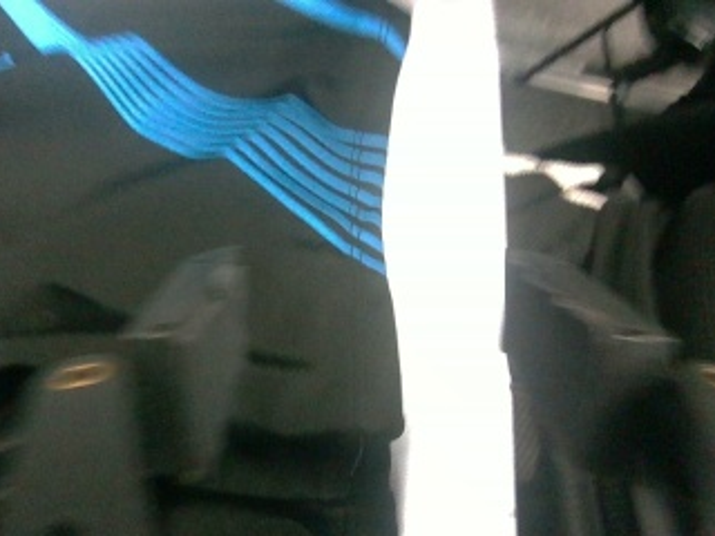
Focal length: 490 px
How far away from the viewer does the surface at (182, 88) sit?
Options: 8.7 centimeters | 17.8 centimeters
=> 17.8 centimeters
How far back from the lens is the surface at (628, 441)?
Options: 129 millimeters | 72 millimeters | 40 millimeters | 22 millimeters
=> 72 millimeters
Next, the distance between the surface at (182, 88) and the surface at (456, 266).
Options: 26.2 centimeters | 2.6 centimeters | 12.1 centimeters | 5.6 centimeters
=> 12.1 centimeters
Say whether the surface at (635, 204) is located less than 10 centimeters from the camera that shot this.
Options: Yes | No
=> No
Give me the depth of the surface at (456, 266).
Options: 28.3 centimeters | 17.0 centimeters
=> 17.0 centimeters
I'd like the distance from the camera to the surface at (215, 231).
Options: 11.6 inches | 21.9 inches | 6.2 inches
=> 6.2 inches
